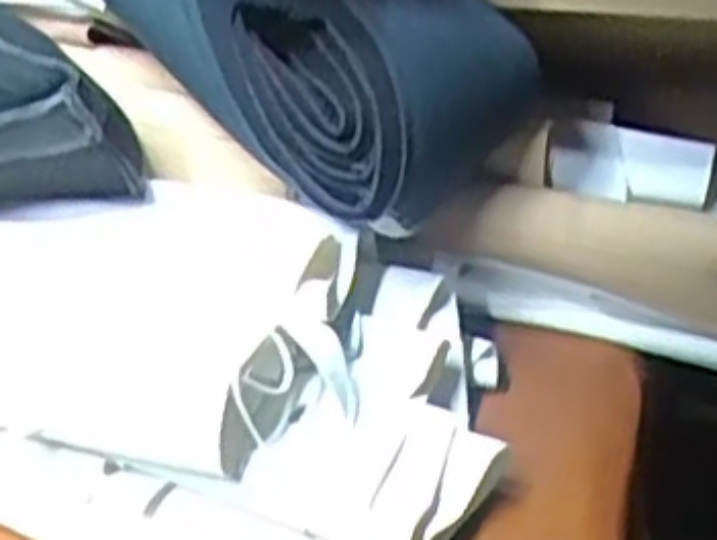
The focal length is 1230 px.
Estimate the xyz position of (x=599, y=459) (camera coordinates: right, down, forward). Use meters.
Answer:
(0.109, 0.086, 0.556)

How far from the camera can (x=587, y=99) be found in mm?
747

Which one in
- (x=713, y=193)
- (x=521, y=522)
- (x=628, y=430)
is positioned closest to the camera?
(x=521, y=522)

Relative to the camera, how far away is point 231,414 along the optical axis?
48.7 cm

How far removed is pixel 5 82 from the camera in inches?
21.54

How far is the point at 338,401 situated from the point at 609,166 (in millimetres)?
246

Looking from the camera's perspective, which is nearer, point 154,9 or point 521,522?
point 521,522

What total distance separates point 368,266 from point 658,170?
18.2 centimetres

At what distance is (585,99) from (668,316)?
0.177m

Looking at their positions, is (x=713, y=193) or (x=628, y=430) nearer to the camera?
(x=628, y=430)

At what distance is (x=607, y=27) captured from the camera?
25.55 inches

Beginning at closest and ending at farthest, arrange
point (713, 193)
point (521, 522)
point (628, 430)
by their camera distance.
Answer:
point (521, 522)
point (628, 430)
point (713, 193)

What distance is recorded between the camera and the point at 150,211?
596mm

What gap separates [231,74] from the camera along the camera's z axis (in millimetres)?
566

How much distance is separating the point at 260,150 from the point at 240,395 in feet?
0.416

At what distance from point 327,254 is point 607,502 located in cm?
16.5

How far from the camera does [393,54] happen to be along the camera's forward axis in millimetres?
557

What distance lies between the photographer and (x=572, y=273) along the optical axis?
628 mm

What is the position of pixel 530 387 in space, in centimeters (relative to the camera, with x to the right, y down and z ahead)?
(8.2, 5.7, 59.0)

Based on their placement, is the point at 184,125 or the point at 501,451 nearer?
the point at 501,451

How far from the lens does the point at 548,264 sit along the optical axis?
0.629 m

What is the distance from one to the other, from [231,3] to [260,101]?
61mm

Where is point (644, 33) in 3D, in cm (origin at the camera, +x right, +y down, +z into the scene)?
(14.9, -12.3, 65.5)
